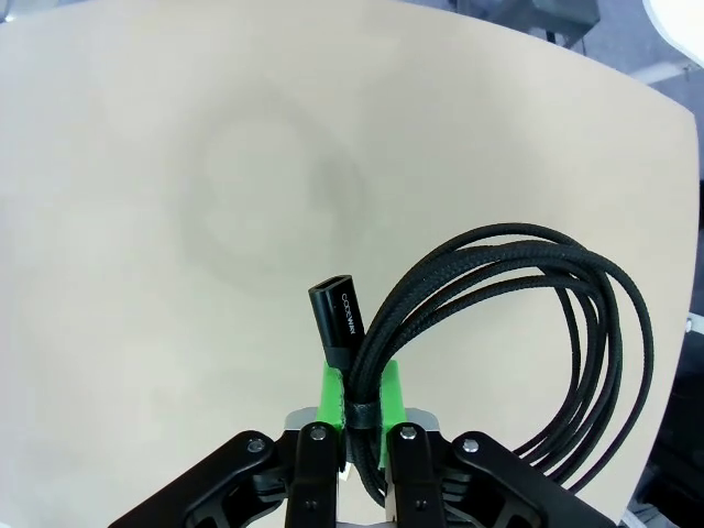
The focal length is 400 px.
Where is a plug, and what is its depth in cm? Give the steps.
Location: (336, 319)
Opposite edges: (319, 333), (361, 321)
Span in the image = √((361 − 319)² + (333 − 321)²) = 44 px
True span ≈ 1.6 cm
Depth = focal length × true span / span in the image = 400 × 1.6 / 44 = 14.5 cm
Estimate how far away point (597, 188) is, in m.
0.314
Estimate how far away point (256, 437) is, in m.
0.102
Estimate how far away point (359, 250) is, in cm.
30.1
